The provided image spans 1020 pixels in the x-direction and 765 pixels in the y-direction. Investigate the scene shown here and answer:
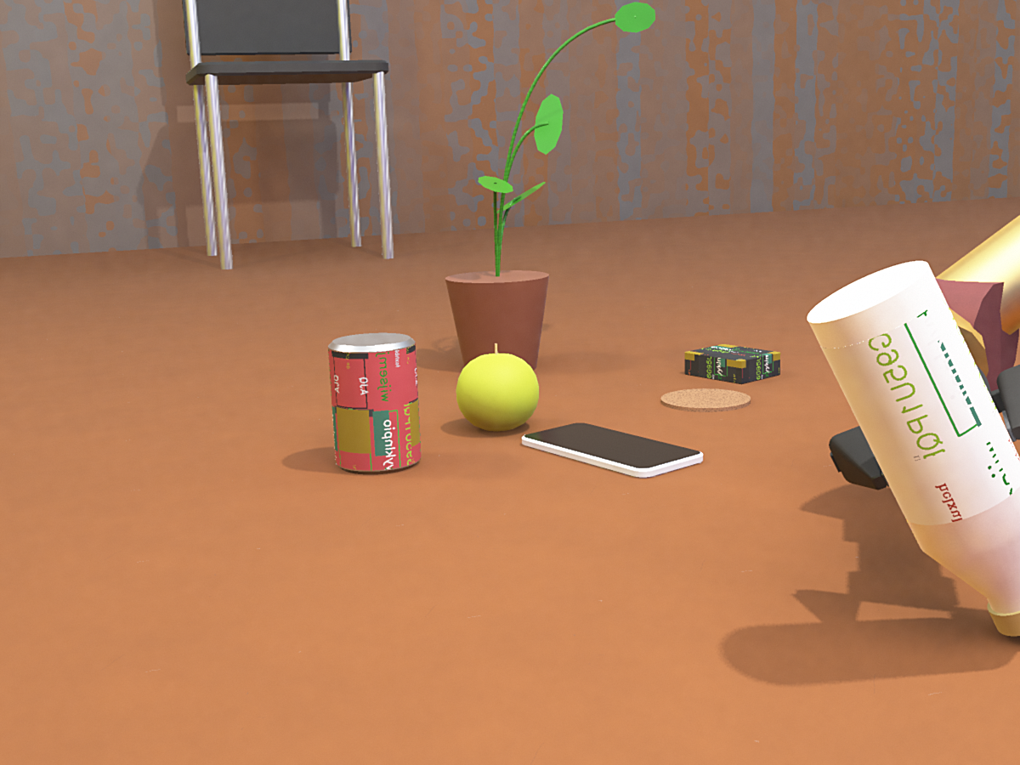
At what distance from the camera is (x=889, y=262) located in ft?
7.80

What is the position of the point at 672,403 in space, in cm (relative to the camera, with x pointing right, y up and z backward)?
(16.6, -2.1, -119.1)

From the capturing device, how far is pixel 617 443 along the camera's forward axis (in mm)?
1028

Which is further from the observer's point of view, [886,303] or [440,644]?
[440,644]

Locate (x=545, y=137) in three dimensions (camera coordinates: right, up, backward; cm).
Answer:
(4.0, 28.1, -134.2)

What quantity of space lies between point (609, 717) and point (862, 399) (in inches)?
7.99

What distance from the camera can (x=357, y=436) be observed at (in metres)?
0.98

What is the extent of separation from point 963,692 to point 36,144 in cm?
310.2

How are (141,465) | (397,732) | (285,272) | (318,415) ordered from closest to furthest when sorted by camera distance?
(397,732) < (141,465) < (318,415) < (285,272)

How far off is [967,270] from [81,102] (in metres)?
2.89

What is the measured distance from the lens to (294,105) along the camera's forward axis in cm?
336.9

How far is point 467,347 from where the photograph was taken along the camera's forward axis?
1.39 meters

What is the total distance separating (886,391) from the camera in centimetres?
58.0

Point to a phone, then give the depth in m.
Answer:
[613,450], 1.007 m

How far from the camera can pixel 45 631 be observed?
0.69 m

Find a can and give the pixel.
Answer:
[375, 403]

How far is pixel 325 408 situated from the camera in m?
1.24

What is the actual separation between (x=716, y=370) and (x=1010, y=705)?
0.77 meters

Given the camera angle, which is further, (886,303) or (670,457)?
(670,457)
